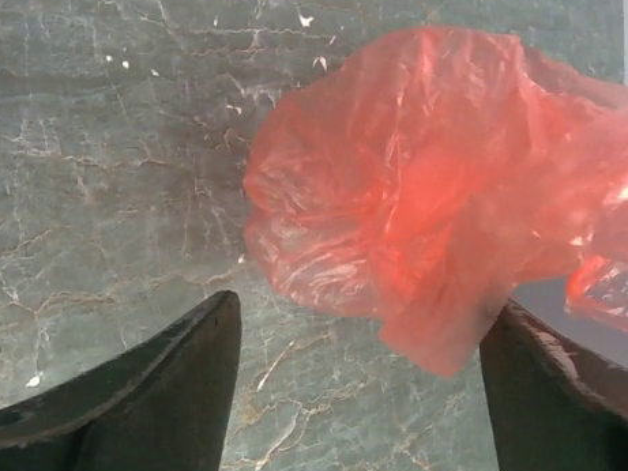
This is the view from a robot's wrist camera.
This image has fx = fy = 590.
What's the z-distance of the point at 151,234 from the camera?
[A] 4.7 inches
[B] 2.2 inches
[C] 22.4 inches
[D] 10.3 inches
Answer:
D
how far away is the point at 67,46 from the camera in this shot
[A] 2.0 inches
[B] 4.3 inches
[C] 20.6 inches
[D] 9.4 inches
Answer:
D
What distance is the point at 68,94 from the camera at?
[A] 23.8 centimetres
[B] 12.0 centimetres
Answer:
A
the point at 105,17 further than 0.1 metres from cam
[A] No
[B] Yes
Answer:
B
